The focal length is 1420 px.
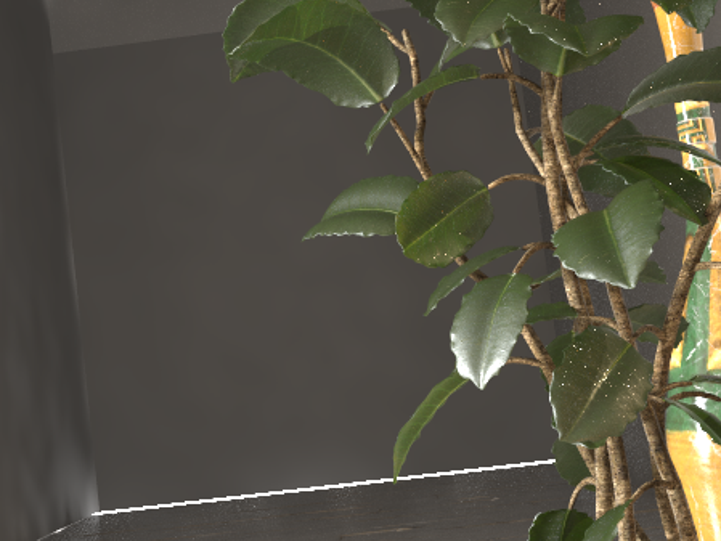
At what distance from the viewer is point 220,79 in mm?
8068

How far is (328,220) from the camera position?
1692 millimetres

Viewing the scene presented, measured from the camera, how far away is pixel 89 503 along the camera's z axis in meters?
7.65

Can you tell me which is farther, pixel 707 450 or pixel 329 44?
pixel 707 450

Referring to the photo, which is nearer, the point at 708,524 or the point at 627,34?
the point at 627,34

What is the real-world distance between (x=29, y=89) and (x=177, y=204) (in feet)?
3.60

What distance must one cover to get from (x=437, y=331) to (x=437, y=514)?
2.45 m

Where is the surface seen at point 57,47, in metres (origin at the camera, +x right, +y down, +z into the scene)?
(-1.75, -1.28, 8.10)

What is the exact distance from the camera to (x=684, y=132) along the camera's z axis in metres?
2.12

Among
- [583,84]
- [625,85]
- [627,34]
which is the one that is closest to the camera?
[627,34]

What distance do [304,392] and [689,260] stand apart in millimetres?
6546

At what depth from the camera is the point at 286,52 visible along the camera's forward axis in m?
1.52

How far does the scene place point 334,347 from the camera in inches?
313

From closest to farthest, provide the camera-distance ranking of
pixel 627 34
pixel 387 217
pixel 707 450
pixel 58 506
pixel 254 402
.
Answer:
pixel 627 34, pixel 387 217, pixel 707 450, pixel 58 506, pixel 254 402

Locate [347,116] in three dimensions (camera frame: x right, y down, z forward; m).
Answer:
(-0.07, -0.87, 8.04)

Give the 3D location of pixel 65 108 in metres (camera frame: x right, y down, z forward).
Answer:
(-1.69, -0.93, 8.07)

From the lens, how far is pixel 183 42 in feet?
26.5

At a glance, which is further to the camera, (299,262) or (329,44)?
(299,262)

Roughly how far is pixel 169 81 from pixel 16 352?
2197mm

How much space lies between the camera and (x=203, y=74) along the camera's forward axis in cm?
807

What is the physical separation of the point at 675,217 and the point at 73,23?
15.3 feet

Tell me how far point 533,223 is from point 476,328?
21.7ft

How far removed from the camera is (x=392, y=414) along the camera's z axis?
7.90 m
